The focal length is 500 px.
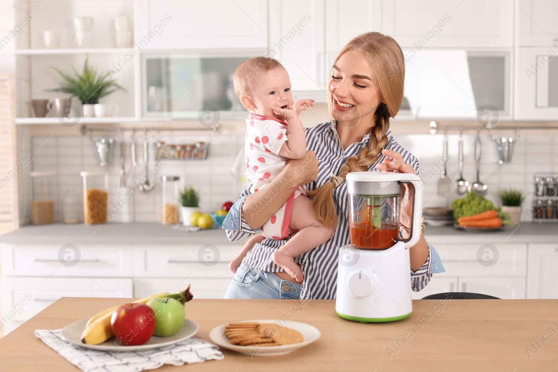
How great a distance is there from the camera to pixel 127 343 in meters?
0.87

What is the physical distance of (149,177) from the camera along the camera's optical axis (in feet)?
10.5

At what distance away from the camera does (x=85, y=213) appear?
3.02 meters

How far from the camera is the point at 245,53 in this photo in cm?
281

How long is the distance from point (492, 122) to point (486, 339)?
2348 millimetres

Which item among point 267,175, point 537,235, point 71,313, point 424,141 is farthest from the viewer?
point 424,141

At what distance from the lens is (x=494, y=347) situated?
36.2 inches

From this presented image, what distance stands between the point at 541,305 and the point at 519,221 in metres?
1.96

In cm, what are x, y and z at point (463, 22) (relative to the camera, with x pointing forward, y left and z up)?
(275, -101, 90)

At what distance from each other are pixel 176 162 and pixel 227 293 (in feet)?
6.30

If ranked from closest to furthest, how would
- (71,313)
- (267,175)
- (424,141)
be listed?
(71,313) < (267,175) < (424,141)

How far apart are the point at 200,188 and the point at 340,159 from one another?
1936 millimetres

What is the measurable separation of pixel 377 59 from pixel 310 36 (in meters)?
1.56

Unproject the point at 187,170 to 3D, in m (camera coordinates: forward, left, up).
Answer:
(3.20, 0.59, 0.10)

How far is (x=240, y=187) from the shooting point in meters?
3.18

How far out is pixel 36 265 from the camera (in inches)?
105

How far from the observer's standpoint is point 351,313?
105 centimetres

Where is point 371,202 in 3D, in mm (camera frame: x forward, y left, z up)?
(1053, -194, -34)

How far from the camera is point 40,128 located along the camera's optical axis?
3197 mm

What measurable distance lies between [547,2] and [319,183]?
7.12 feet

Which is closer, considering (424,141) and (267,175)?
(267,175)

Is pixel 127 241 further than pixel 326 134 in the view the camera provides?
Yes

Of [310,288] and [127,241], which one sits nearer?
[310,288]
